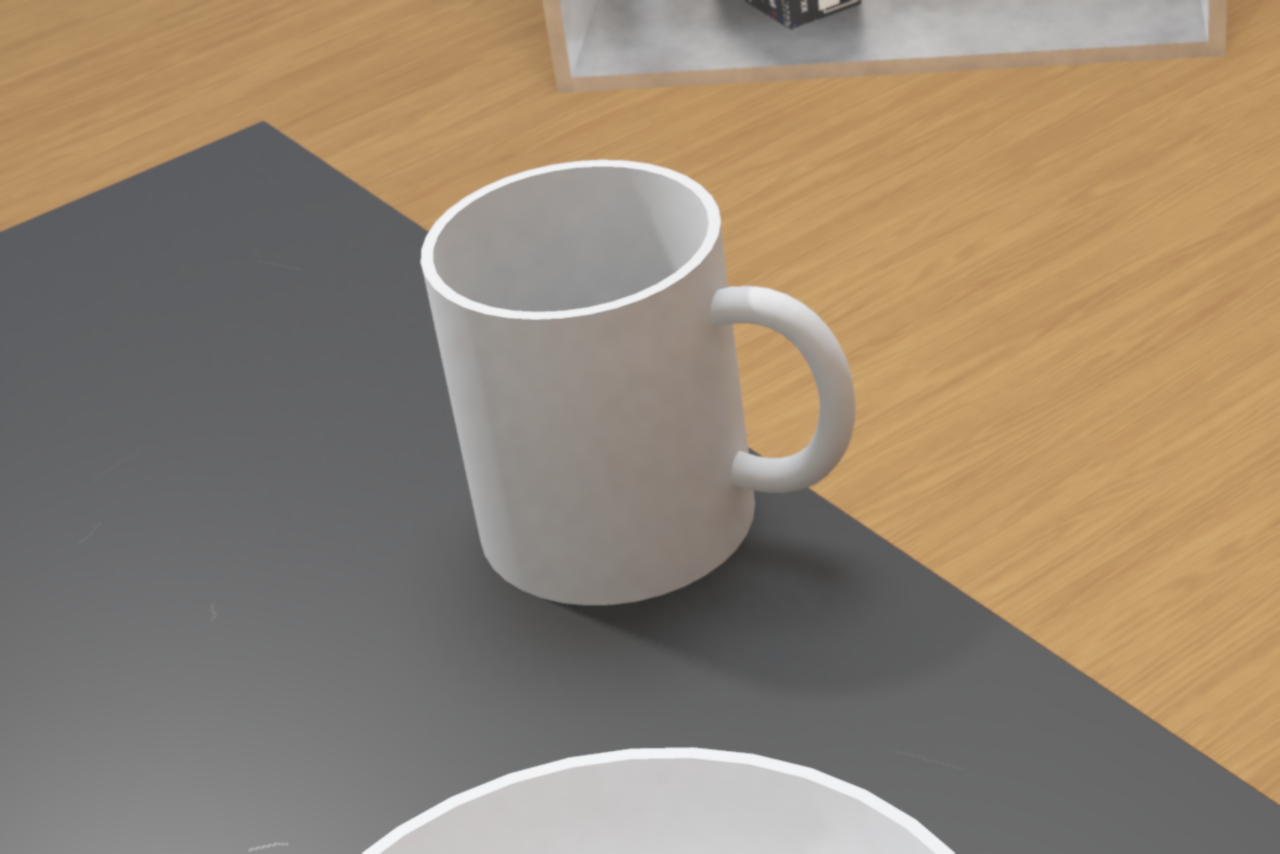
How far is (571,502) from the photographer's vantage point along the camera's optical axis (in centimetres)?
62.7

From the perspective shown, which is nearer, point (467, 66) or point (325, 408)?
point (325, 408)

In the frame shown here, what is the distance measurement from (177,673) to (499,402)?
125 mm

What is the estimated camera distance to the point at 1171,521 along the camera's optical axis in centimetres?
171.9

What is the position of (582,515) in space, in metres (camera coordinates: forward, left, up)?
(0.630, 0.016, -0.024)

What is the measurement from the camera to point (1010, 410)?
185.9 cm

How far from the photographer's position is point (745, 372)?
1952mm

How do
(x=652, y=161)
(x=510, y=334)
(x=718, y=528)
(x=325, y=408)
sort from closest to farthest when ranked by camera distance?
(x=510, y=334) → (x=718, y=528) → (x=325, y=408) → (x=652, y=161)

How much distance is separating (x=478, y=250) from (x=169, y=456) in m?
0.146

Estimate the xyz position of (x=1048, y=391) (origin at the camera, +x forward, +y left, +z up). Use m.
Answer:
(1.874, -0.335, 0.029)

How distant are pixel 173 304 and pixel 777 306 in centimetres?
28.9

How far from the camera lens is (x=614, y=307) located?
0.592 metres

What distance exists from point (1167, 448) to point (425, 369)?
114.2 centimetres

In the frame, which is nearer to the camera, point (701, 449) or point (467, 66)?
point (701, 449)

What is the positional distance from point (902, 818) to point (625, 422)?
158 mm

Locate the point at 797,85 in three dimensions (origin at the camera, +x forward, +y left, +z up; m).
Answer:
(2.366, -0.163, 0.354)

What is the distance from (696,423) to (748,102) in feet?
5.768

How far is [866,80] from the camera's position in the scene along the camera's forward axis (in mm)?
2356

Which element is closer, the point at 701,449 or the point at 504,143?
the point at 701,449

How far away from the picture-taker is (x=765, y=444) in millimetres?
1864

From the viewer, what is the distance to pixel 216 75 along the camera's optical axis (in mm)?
2562

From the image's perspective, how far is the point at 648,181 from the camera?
65.1 centimetres

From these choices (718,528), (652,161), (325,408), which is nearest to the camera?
(718,528)
